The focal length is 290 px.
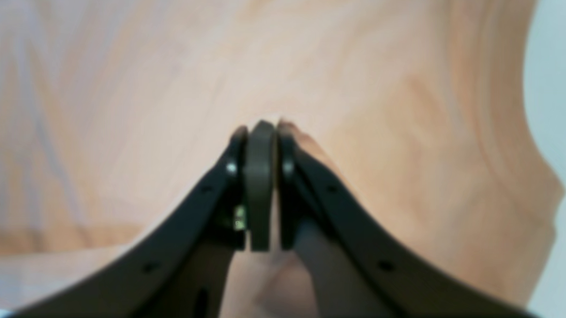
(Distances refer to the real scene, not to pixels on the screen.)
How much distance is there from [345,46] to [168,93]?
0.436 feet

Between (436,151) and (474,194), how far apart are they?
3.2cm

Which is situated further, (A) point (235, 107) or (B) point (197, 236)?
(A) point (235, 107)

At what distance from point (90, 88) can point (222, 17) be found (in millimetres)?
122

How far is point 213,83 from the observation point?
215mm

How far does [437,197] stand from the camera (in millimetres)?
175

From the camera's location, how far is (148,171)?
210 millimetres

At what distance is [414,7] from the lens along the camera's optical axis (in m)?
0.199

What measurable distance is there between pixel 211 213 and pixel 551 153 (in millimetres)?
193

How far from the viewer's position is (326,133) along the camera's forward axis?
0.629 ft

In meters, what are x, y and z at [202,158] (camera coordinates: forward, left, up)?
(0.205, 0.057, 0.001)

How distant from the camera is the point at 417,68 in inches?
7.52

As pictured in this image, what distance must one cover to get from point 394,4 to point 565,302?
0.198 m

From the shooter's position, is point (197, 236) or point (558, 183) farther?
point (558, 183)

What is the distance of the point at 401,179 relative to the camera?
0.592ft

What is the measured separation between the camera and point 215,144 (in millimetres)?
205

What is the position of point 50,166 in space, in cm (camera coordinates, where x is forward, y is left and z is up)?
(22.5, 18.5, -0.6)

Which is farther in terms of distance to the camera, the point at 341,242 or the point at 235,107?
the point at 235,107

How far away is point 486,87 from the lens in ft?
0.596

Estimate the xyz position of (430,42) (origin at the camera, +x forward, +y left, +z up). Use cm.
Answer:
(19.3, -9.5, 7.5)

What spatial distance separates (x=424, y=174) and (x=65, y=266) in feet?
0.840
